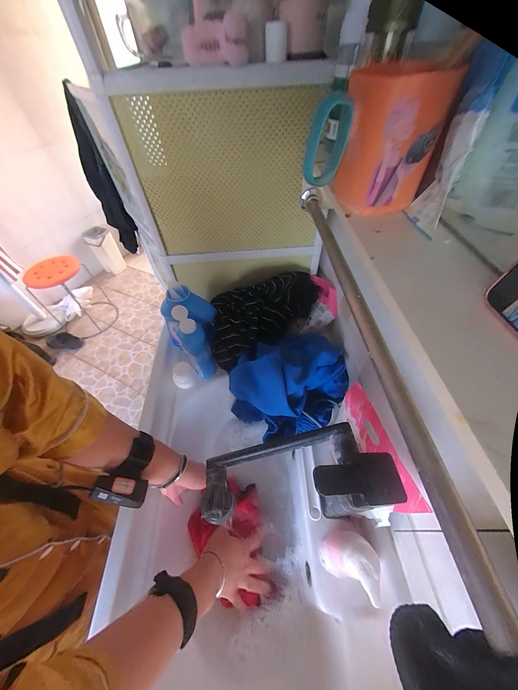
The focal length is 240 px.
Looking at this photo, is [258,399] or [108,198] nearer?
[258,399]

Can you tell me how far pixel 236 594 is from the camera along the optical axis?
426 mm

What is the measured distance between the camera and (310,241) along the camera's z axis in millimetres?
587

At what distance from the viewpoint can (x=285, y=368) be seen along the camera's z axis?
0.46 m

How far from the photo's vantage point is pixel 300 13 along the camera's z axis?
0.32 metres

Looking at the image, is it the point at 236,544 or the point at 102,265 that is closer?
the point at 236,544

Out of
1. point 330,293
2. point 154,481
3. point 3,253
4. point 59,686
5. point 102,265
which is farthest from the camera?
point 102,265

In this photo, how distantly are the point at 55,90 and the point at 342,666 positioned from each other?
2795 millimetres

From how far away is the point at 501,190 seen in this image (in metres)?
0.20

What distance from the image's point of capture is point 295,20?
0.34 metres

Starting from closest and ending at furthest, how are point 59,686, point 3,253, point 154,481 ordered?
1. point 59,686
2. point 154,481
3. point 3,253

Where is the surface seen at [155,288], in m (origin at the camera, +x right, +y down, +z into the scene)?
(-0.896, -0.487, 2.111)

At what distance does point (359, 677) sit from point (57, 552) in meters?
0.48

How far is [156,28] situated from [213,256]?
398 millimetres

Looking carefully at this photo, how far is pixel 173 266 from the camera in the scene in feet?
2.00

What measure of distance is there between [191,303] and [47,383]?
0.31m

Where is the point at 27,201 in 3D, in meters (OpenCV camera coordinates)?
(-1.649, -1.026, 1.734)

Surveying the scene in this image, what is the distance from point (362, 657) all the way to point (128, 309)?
2145 millimetres

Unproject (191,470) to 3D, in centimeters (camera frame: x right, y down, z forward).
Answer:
(-12.2, 22.6, 43.6)

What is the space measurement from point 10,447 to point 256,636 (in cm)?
49.5

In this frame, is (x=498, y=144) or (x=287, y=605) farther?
(x=287, y=605)

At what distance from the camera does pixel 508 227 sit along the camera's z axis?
21.0 cm

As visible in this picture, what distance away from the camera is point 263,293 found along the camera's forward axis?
1.810ft
